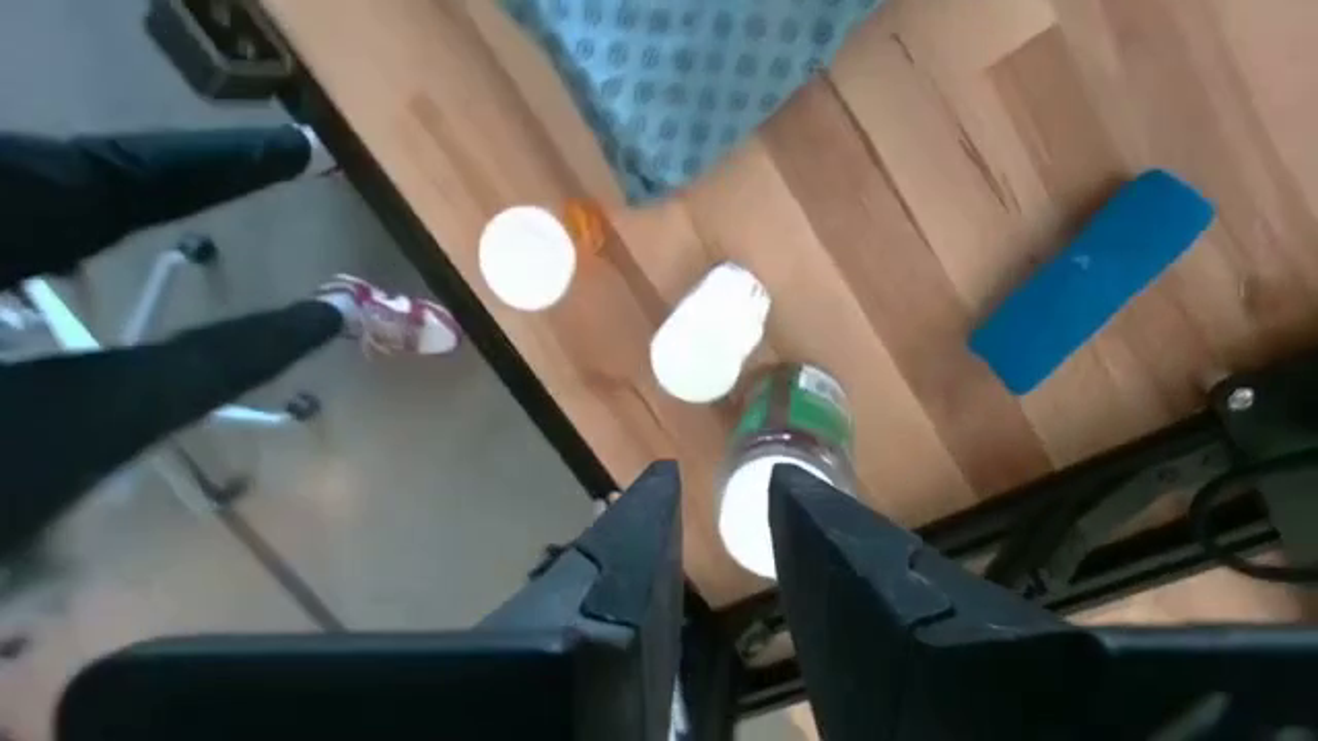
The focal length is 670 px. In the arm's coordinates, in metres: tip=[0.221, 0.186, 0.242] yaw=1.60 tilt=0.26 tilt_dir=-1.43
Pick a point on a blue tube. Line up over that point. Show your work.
Blue tube: at (1090, 278)
Going straight down, the gripper lands at: (824, 223)
Gap right in the image ≈ 0.120 m
Gap up in the image ≈ -0.014 m
Image right, in the arm's axes = (cos(yaw), sin(yaw)) = (cos(1.60), sin(1.60)) = (-0.029, 1.000)
Image up, in the arm's axes = (-sin(yaw), cos(yaw)) = (-1.000, -0.029)
Move = gap right · image right + gap up · image up = 0.120 · (-0.029, 1.000) + (-0.014) · (-1.000, -0.029) = (0.011, 0.120) m
Goal = tip + move = (0.221, 0.186) + (0.011, 0.120) = (0.232, 0.306) m
Length of the move = √(0.011² + 0.120²) = 0.121 m
Lined up before moving (within 0.02 m)? 0.121 ≥ 0.02, so no
